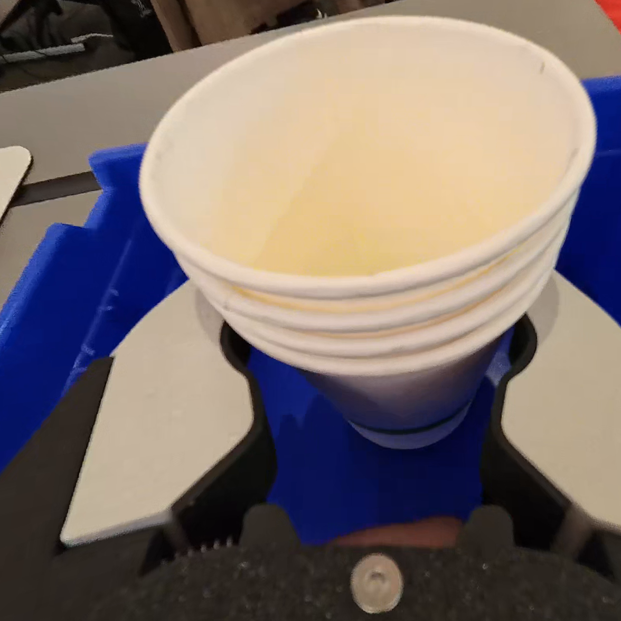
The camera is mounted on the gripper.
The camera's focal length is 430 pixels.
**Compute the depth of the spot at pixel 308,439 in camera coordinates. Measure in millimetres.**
196

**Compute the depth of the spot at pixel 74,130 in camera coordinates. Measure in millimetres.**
400

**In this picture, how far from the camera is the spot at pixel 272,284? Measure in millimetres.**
67

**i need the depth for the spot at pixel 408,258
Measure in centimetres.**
12.5

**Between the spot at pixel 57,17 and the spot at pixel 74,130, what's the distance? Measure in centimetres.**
278.4

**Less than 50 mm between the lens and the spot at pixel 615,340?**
no

